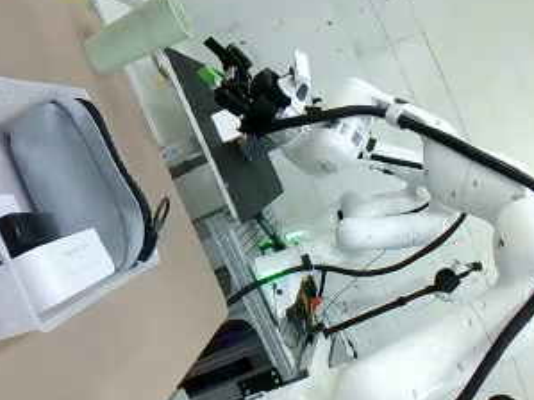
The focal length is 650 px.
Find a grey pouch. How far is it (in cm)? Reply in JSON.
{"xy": [77, 179], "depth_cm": 64.0}
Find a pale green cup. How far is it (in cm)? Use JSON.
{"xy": [156, 24], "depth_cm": 95.4}
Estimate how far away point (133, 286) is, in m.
0.813
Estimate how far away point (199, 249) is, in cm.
113.0
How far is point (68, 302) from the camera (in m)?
0.518
